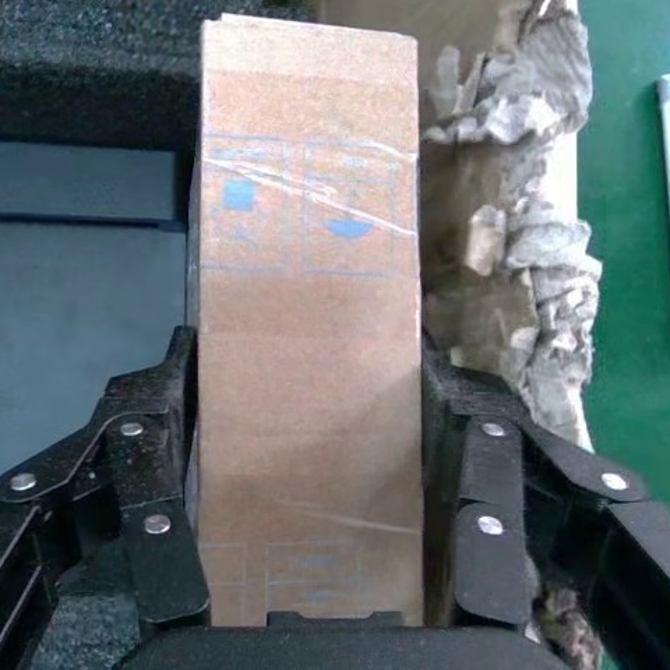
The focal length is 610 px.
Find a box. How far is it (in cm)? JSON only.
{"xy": [307, 126], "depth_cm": 14.4}
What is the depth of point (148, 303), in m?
0.355
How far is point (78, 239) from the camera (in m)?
0.348
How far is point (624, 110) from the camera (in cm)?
117.3
